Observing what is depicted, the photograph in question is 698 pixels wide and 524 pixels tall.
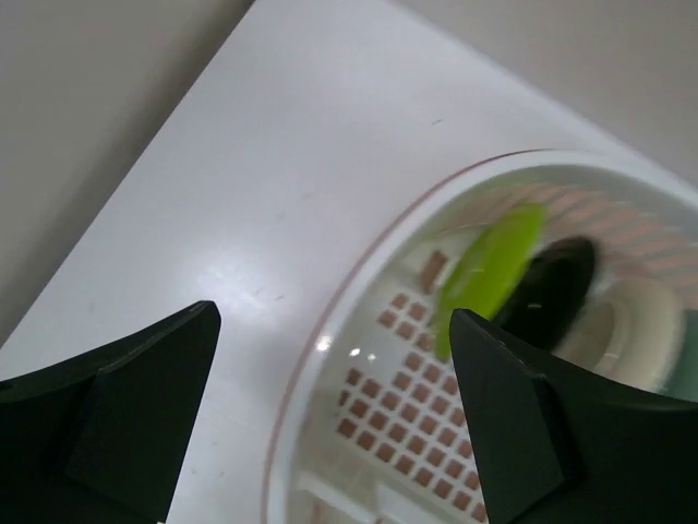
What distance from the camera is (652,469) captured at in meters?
0.05

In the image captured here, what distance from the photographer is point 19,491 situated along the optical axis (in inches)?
2.59

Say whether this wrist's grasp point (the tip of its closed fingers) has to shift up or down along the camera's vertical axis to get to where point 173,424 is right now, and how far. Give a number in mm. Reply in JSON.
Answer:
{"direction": "down", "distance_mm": 27}

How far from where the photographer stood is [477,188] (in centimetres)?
31.5

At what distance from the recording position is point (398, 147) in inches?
18.89

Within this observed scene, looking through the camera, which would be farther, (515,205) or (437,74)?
(437,74)

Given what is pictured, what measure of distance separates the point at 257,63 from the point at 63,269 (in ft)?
0.98

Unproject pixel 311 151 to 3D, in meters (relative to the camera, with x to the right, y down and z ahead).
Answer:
(-0.041, -0.125, 0.468)

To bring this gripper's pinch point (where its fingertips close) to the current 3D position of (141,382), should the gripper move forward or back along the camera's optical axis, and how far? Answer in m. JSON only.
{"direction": "back", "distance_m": 0.052}

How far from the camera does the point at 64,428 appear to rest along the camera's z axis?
0.236ft

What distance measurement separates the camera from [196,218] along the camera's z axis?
44.3 centimetres

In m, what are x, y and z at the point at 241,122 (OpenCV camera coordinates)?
(-0.117, -0.156, 0.465)

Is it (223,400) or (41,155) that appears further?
(223,400)

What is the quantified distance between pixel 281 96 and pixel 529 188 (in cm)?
28.6

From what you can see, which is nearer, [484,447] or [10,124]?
[484,447]

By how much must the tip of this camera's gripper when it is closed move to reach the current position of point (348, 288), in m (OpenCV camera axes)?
(0.006, -0.002, 0.133)

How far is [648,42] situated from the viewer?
1.201 ft

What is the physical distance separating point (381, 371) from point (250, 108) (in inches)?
12.37

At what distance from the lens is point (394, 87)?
49.1cm

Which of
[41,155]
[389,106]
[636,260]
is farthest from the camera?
[389,106]

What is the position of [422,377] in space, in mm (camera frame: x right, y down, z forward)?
(74, 112, 431)

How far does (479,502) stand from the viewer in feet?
1.37

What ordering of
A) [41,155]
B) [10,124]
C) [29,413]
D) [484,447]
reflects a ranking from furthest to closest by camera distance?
1. [41,155]
2. [10,124]
3. [484,447]
4. [29,413]

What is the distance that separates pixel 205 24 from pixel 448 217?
351mm

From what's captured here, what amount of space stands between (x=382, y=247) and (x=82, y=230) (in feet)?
1.08

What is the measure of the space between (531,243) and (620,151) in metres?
0.29

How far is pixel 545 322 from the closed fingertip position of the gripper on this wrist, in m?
0.22
